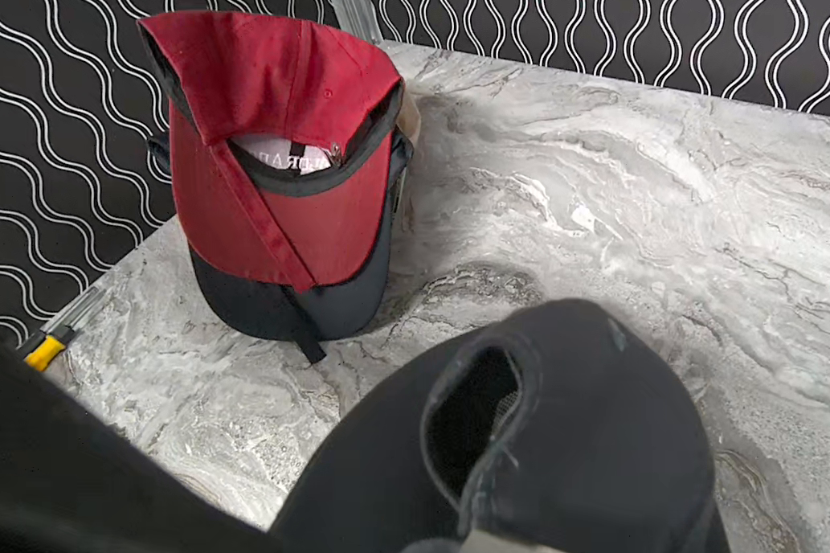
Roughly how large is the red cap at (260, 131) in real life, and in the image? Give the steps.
Real size ≈ 21.6 cm
Edge pixels: (242, 277), (275, 17)
Apparent size = √((275 − 242)² + (277 − 17)²) = 262 px
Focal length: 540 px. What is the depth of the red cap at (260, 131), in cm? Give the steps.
Distance from the camera = focal length × real size / apparent size = 540 × 21.6 / 262 = 44.5 cm
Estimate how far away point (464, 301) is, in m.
0.50
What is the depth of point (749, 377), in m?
0.41
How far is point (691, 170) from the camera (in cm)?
54.7
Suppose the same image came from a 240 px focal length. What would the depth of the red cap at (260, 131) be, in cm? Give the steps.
Distance from the camera = focal length × real size / apparent size = 240 × 21.6 / 262 = 19.8 cm
